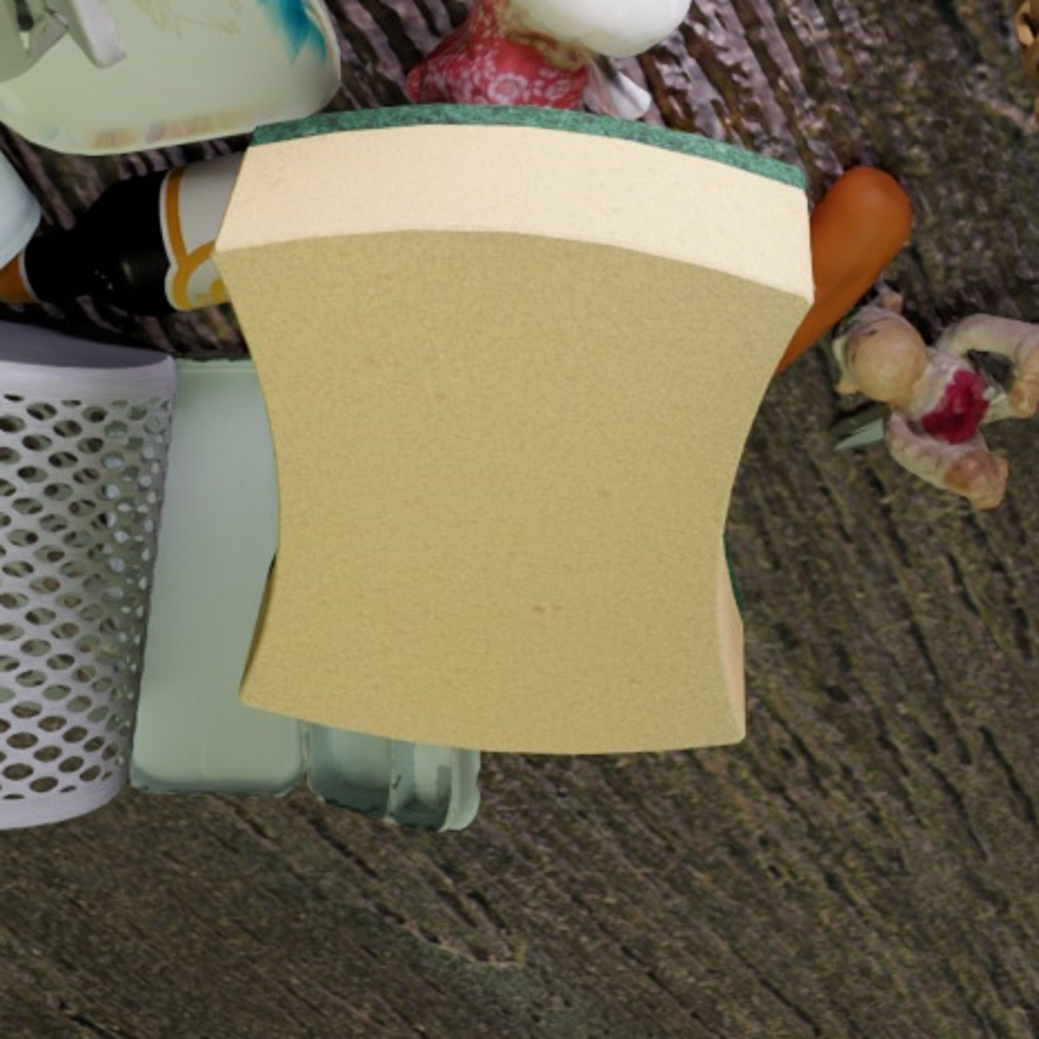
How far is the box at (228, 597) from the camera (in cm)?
90.4
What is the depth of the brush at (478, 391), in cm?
74.9
